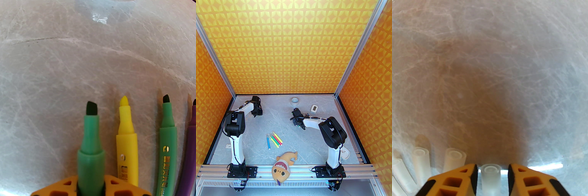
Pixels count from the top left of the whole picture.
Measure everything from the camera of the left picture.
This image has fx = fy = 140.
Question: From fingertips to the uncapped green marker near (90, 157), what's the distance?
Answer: 34 mm

